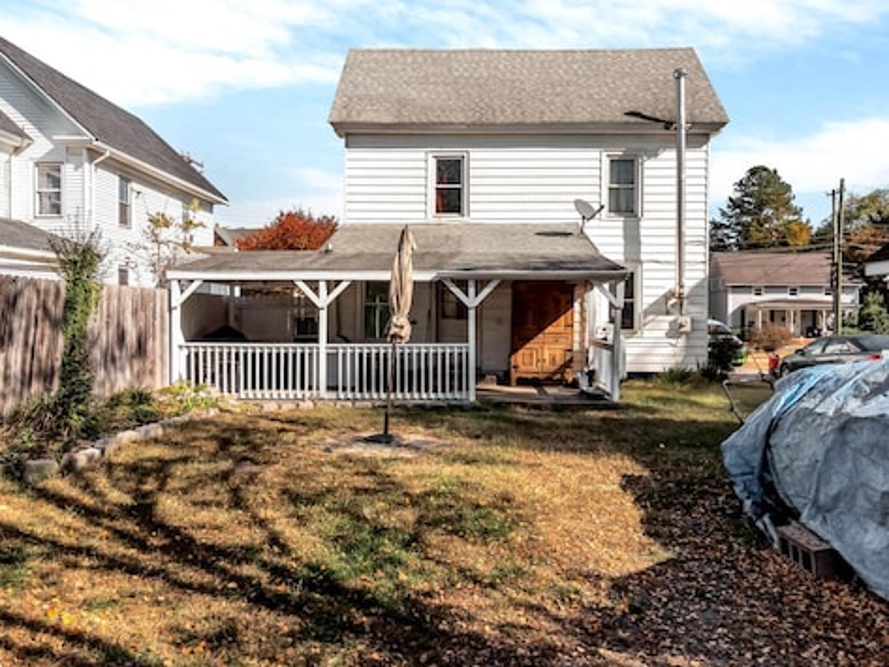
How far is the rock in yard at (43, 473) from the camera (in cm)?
682.8
